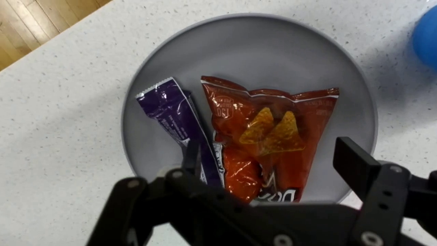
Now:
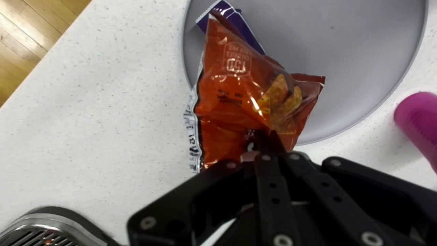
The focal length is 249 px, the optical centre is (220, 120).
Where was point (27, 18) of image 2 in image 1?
[32, 12]
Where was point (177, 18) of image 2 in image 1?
[126, 84]
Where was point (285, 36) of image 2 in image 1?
hidden
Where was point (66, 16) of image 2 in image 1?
[70, 20]
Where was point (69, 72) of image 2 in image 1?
[5, 105]
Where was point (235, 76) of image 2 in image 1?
moved
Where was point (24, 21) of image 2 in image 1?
[27, 14]
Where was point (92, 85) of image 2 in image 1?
[26, 123]
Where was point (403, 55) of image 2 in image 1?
hidden
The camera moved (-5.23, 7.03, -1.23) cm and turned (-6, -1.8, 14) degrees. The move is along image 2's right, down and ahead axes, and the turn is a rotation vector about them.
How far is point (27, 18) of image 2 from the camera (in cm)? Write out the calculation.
Same point in image 1: (32, 12)
Lens distortion: small
With the camera's turn undone = (32, 12) rotated by (6, 1.8, -14) degrees = (13, 33)
Disparity in y = 33 - 18 = 15 px
Pixels from centre = 33 - 120 = -87 px
Depth = (focal length × move down - pixels from centre × move ahead) / disparity = (249 × 7.03 - (-87) × (-1.23)) / 15 = (1750.47 - 107.01) / 15 = 1643.46 / 15 = 109.6 cm
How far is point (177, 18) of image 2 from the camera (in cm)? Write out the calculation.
Same point in image 1: (126, 84)
Lens distortion: small
With the camera's turn undone = (126, 84) rotated by (6, 1.8, -14) degrees = (124, 81)
Disparity in y = 81 - 18 = 63 px
Pixels from centre = 81 - 120 = -39 px
Depth = (focal length × move down - pixels from centre × move ahead) / disparity = (249 × 7.03 - (-39) × (-1.23)) / 63 = (1750.47 - 47.97) / 63 = 1702.5 / 63 = 27.0 cm
